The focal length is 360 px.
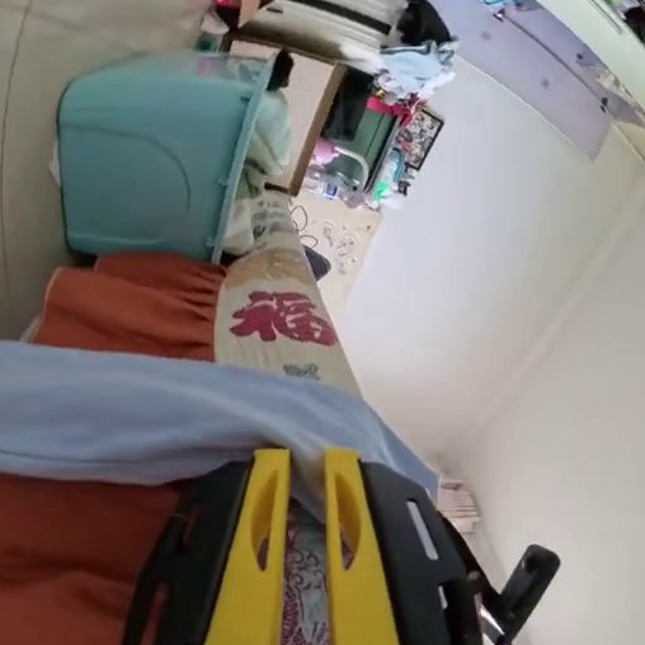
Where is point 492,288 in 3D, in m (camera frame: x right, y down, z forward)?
(1.249, -0.309, 2.556)

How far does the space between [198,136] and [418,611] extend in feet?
2.006

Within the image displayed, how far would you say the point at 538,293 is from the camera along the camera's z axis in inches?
101.86

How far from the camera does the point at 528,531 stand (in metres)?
2.250

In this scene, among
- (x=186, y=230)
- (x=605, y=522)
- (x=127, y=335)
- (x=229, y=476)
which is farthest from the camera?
(x=605, y=522)

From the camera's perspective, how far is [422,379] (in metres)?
2.964

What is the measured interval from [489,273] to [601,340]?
38.88 inches

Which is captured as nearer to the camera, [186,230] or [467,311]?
[186,230]

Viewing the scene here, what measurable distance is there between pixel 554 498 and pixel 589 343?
1219mm

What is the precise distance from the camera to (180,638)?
45 millimetres

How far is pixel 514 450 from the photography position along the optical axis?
8.912 ft

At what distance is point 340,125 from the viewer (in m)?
1.505

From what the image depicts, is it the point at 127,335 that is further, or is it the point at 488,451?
the point at 488,451

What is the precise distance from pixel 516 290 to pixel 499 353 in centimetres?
59.4

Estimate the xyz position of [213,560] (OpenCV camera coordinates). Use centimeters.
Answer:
(-2.5, 5.2, 6.5)

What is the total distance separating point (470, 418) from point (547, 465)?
3.206 ft

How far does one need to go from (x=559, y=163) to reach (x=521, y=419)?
2.057 metres

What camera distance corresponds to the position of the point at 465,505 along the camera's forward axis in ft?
9.325

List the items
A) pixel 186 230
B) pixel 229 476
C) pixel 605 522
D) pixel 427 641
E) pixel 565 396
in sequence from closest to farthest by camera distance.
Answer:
pixel 427 641 < pixel 229 476 < pixel 186 230 < pixel 605 522 < pixel 565 396

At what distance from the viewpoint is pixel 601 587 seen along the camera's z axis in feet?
4.883

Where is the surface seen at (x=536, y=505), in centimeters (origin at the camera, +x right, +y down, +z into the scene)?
(176.5, 133.2, 229.6)

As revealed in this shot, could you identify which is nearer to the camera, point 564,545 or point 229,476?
point 229,476

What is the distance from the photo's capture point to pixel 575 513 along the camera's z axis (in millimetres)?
1943
